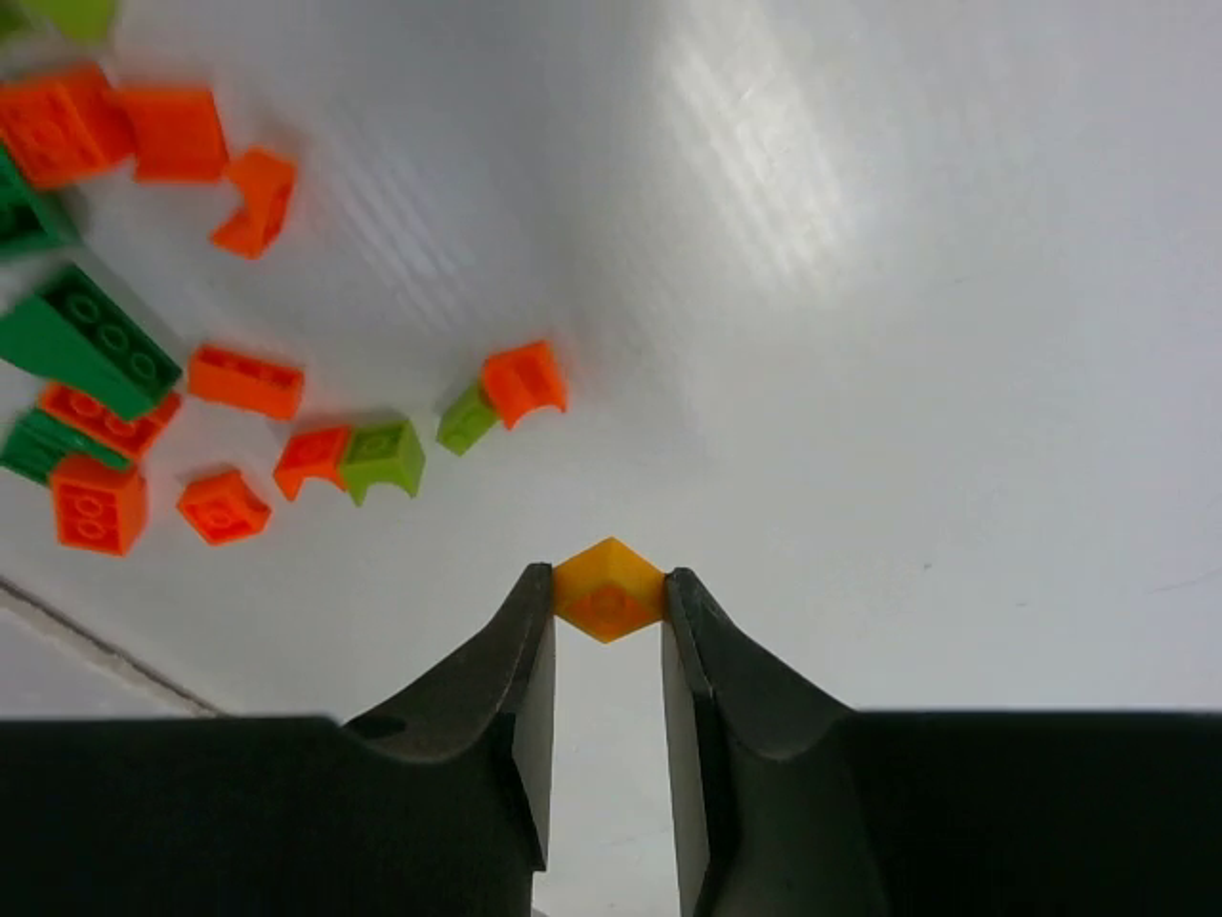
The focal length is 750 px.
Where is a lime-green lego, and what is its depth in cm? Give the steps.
Position in the image: (384, 453)
Edge pixels: (338, 470), (425, 455)
Apparent size = √((425 - 338)² + (470 - 455)²) = 88 px
Actual size ≈ 2.1 cm
Depth = focal length · actual size / apparent size = 750 · 2.1 / 88 = 17.9 cm
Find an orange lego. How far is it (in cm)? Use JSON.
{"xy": [100, 501], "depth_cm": 18.4}
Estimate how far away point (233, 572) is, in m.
0.219
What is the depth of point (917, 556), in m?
0.228
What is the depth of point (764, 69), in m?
0.143
